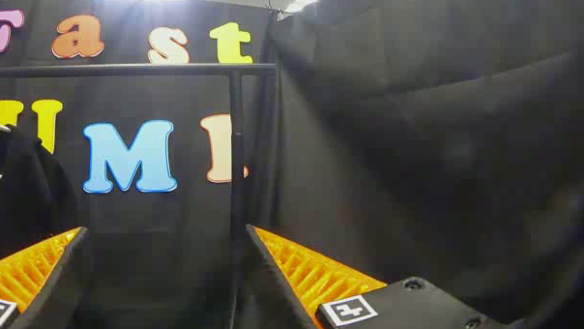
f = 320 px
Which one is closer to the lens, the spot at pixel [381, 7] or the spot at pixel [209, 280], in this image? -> The spot at pixel [381, 7].
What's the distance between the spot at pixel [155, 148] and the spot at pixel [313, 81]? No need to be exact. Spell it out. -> Sixty-five centimetres.
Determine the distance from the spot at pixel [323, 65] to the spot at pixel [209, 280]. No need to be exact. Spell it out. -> Ninety-nine centimetres.
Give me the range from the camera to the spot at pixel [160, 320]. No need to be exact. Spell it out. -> One hundred centimetres.
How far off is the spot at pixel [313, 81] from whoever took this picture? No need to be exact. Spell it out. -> One hundred twelve centimetres.
